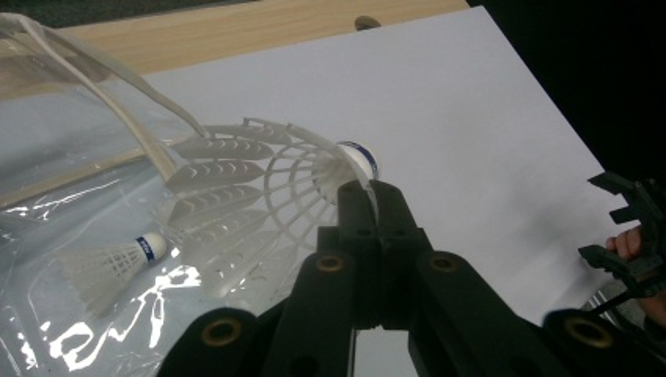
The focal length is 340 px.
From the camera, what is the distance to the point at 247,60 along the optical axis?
43.5 cm

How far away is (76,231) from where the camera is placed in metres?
0.315

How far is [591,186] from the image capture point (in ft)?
1.800

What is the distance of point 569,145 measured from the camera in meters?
0.566

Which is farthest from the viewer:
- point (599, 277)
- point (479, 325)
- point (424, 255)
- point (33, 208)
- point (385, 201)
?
point (599, 277)

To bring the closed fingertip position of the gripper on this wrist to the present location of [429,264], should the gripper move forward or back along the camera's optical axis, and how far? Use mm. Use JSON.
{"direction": "back", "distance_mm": 41}

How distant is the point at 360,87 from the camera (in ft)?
1.565

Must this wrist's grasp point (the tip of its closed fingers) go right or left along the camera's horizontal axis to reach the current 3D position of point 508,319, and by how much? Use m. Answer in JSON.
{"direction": "right", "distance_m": 0.018}

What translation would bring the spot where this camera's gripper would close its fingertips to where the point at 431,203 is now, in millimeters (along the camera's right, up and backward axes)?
(119, -14, -332)

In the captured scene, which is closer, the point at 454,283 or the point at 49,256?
the point at 454,283

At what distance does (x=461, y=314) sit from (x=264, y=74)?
1.404ft

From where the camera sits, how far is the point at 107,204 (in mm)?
330

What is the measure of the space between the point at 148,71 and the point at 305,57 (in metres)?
0.198

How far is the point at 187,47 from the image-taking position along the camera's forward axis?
1.442 feet

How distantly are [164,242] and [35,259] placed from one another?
0.354 feet

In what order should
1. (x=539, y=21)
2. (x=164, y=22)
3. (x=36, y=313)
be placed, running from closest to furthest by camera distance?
(x=36, y=313) → (x=164, y=22) → (x=539, y=21)

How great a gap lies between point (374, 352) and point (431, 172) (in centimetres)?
23.9

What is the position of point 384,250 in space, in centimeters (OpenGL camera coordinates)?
(1.2, -1.5, -8.0)

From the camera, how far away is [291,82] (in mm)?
445

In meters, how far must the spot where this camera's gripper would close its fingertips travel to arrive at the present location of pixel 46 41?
0.202

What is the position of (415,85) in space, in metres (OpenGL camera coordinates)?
(0.126, 0.154, -0.510)

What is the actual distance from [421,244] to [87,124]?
39.2 cm

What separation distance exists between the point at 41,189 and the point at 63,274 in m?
0.085

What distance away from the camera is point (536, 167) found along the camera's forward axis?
1.726ft

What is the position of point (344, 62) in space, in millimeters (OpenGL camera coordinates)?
(18, 180, -484)

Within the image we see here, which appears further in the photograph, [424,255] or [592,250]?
[592,250]

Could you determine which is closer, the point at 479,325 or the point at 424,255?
the point at 479,325
